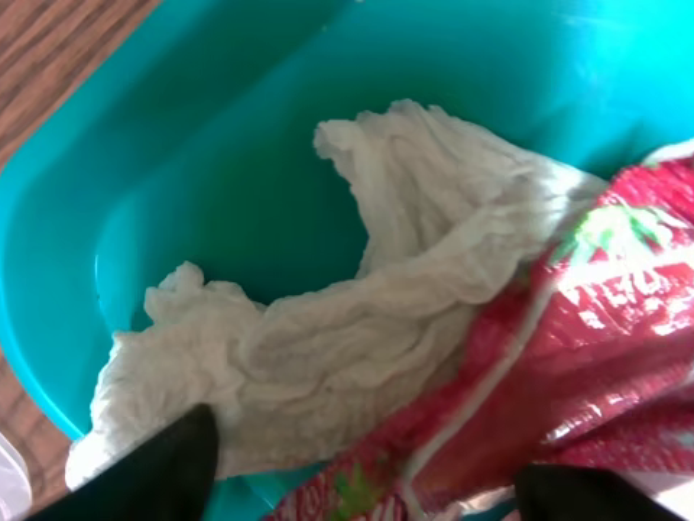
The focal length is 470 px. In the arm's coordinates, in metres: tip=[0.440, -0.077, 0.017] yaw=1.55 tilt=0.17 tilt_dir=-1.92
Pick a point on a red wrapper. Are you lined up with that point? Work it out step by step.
Red wrapper: at (655, 319)
Where the gripper would land: (363, 428)
Error right in the image ~ 0.044 m
Error up in the image ~ 0.035 m
Image right, in the arm's axes = (cos(yaw), sin(yaw)) = (cos(1.55), sin(1.55)) = (0.021, 1.000)
Image up, in the arm's axes = (-sin(yaw), cos(yaw)) = (-1.000, 0.021)
Move = error right * image right + error up * image up = 0.044 * (0.021, 1.000) + 0.035 * (-1.000, 0.021) = (-0.034, 0.045) m
Target = tip + move = (0.440, -0.077) + (-0.034, 0.045) = (0.406, -0.032) m
Length of the move = sqrt((-0.034)**2 + 0.045**2) = 0.056 m
Lined up (within 0.02 m)? 0.056 >= 0.02, so no
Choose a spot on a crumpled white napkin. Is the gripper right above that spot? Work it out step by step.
Crumpled white napkin: at (339, 319)
Where the gripper would land: (363, 428)
Error right in the image ~ -0.005 m
Error up in the image ~ 0.026 m
Image right, in the arm's axes = (cos(yaw), sin(yaw)) = (cos(1.55), sin(1.55)) = (0.021, 1.000)
Image up, in the arm's axes = (-sin(yaw), cos(yaw)) = (-1.000, 0.021)
Move = error right * image right + error up * image up = -0.005 * (0.021, 1.000) + 0.026 * (-1.000, 0.021) = (-0.026, -0.004) m
Target = tip + move = (0.440, -0.077) + (-0.026, -0.004) = (0.414, -0.081) m
Length of the move = sqrt((-0.026)**2 + (-0.004)**2) = 0.026 m
Lined up (within 0.02 m)? 0.026 >= 0.02, so no
